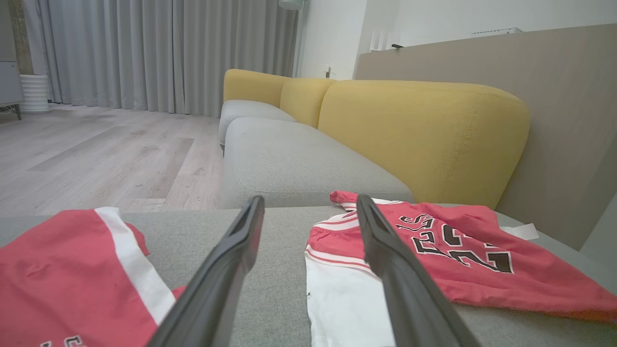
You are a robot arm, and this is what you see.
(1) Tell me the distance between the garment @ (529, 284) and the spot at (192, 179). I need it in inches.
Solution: My estimate is 55.3 in.
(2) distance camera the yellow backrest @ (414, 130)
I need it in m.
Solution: It's about 0.805 m away.
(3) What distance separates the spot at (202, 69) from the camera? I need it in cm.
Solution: It's roughly 303.8 cm from the lens.
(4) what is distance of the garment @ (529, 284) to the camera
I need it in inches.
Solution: Roughly 11.0 in.
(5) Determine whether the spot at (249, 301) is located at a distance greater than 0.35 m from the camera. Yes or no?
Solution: no
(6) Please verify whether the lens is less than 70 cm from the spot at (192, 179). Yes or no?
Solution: no
